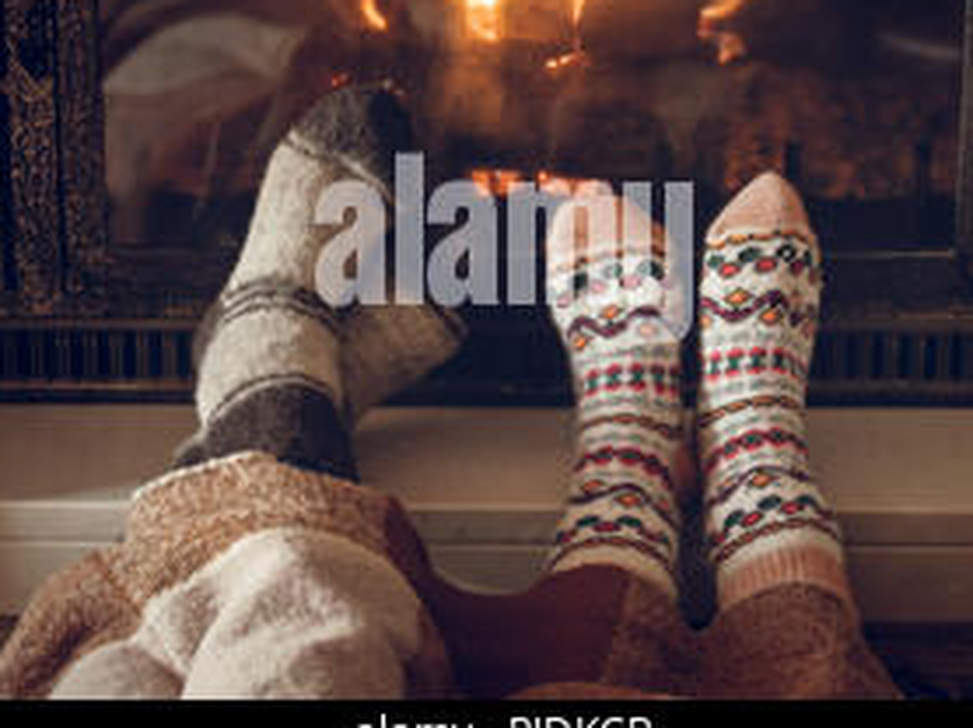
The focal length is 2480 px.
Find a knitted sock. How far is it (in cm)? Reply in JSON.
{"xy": [761, 400], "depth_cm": 174.7}
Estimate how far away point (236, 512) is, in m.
1.521
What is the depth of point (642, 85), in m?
1.870
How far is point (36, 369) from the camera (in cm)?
191.2
